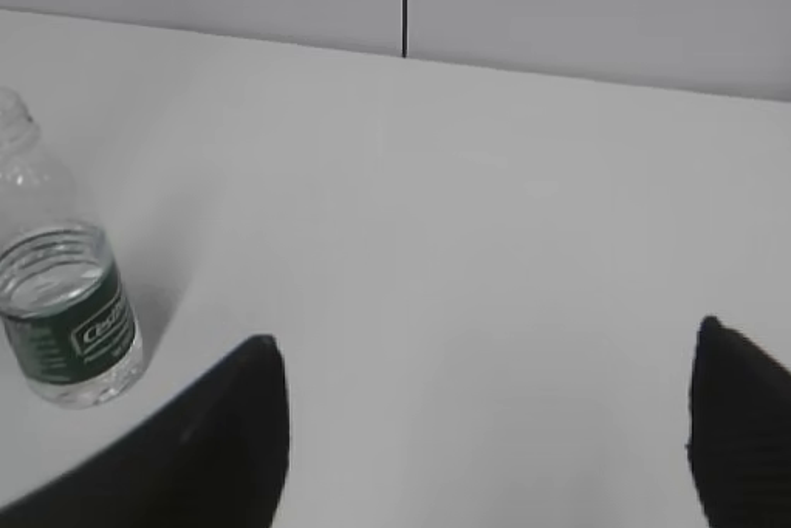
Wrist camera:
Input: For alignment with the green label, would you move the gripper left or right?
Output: That's left.
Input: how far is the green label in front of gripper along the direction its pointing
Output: That'd be 21.9 cm.
